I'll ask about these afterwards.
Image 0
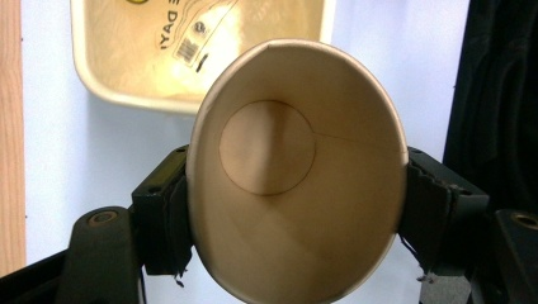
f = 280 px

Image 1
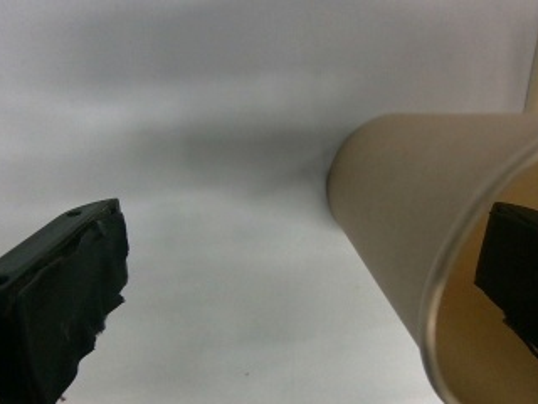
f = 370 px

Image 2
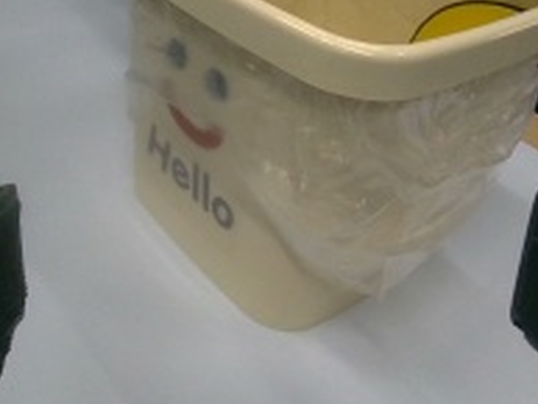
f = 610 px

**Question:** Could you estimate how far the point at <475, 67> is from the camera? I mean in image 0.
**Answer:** About 334 mm.

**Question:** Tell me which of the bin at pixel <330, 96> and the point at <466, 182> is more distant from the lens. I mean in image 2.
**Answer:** The point at <466, 182>.

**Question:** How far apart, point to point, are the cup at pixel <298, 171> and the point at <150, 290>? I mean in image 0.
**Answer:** About 298 mm.

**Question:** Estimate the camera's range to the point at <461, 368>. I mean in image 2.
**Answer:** About 296 mm.

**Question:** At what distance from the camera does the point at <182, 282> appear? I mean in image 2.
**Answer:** About 301 mm.

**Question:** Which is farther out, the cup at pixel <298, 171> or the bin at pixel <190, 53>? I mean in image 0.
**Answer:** The bin.

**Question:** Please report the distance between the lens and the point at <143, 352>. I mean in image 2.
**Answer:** About 265 mm.

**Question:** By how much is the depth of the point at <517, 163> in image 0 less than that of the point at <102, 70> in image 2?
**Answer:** 115 mm.

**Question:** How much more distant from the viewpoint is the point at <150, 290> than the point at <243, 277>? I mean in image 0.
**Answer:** About 254 mm.

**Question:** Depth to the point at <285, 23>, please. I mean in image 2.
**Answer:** About 202 mm.

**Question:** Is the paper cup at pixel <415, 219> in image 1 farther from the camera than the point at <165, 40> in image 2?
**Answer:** No.

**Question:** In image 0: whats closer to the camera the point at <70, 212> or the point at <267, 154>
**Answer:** The point at <267, 154>.

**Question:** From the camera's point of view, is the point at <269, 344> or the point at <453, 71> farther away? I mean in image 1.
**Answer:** The point at <269, 344>.

